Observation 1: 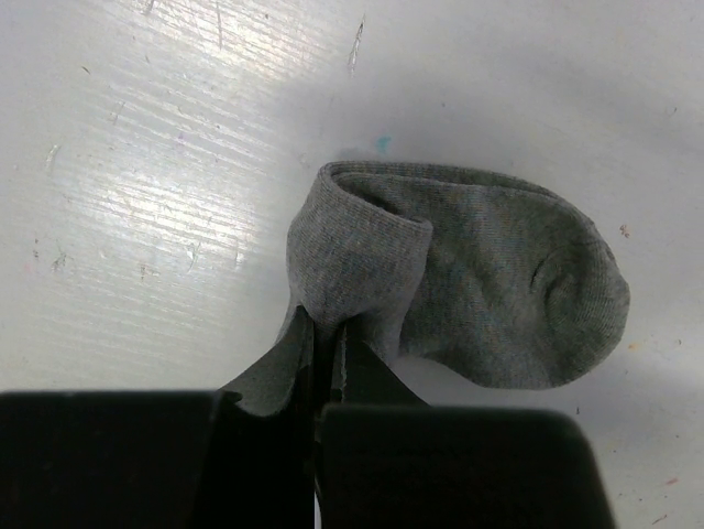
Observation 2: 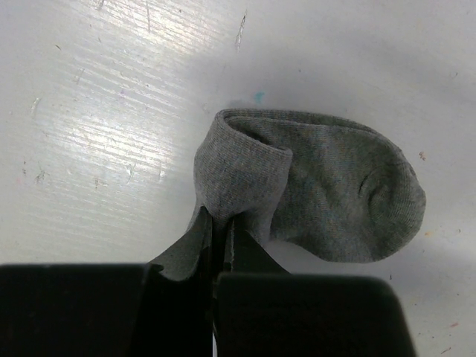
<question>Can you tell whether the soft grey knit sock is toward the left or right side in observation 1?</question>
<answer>right</answer>
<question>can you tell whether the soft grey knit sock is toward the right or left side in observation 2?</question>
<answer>right</answer>
